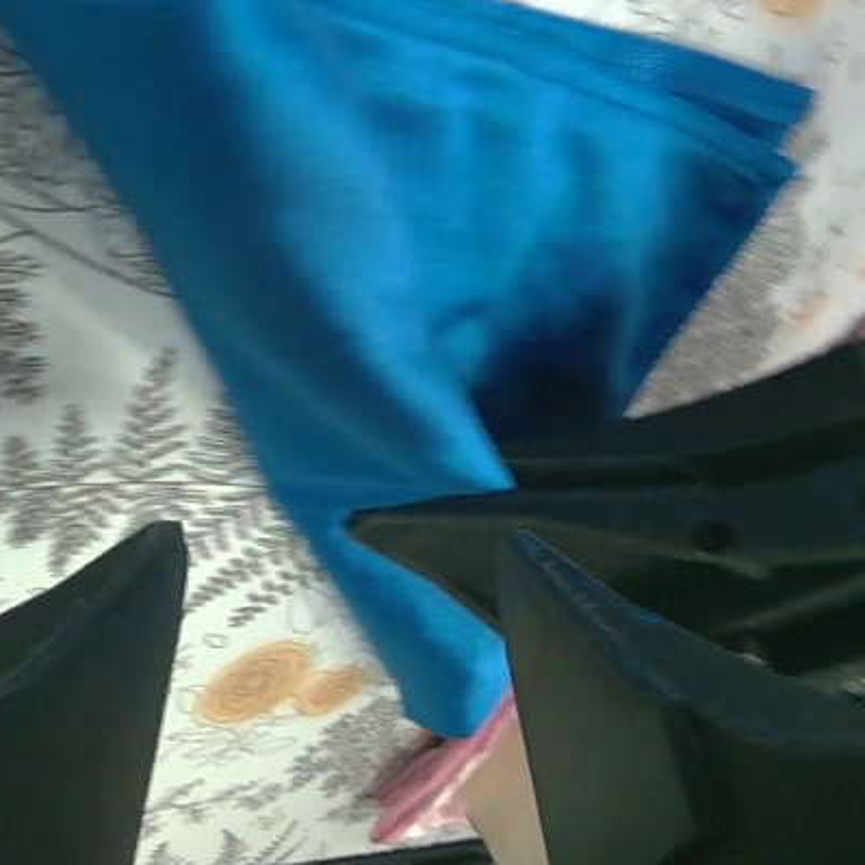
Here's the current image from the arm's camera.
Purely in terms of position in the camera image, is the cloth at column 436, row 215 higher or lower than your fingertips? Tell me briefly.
In the camera image, the cloth at column 436, row 215 appears higher than the fingertips.

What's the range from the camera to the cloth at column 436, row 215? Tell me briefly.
About 17.3 centimeters.

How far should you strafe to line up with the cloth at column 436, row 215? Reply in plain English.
2.0 centimeters to the right to line up with the cloth at column 436, row 215.

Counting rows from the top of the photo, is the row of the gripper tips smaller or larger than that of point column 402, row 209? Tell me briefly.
The row number is larger for the gripper tips.

